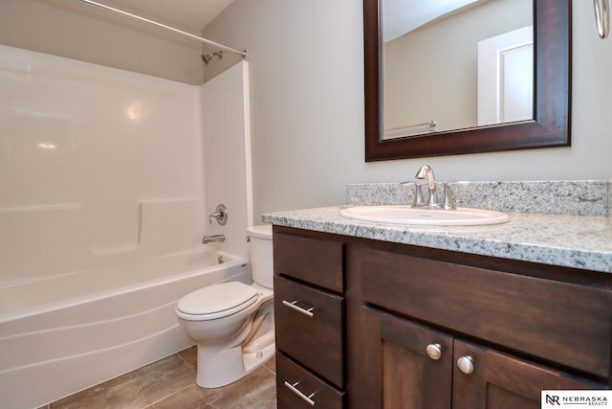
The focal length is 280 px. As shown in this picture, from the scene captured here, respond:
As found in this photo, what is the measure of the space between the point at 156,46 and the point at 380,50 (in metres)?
2.17

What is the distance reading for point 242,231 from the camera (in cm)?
222

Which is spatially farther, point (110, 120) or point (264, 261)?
point (110, 120)

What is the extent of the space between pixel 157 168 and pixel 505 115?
249cm

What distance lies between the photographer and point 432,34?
1.16 meters

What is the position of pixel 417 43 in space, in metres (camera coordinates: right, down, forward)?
(0.47, -0.68, 1.19)

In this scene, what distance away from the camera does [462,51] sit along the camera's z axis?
108cm

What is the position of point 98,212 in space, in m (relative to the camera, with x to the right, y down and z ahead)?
(-1.61, 0.06, 2.19)

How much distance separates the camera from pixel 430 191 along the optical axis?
105cm

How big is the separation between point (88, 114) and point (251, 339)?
6.68 ft

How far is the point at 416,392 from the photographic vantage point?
664mm

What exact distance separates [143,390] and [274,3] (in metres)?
2.38

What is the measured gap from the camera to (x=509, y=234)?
58 cm

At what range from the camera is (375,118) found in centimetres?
130

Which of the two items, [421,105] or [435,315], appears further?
[421,105]

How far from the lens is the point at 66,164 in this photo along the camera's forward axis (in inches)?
81.0

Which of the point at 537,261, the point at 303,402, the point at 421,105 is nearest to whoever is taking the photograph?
the point at 537,261

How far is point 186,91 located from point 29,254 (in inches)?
68.2

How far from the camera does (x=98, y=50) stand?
2.21 metres

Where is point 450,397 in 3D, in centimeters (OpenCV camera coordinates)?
(31, 41, 60)

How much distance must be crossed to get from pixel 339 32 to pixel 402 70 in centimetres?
44

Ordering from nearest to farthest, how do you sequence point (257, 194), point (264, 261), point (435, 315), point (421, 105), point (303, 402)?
point (435, 315) < point (303, 402) < point (421, 105) < point (264, 261) < point (257, 194)

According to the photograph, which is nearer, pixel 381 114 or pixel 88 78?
pixel 381 114
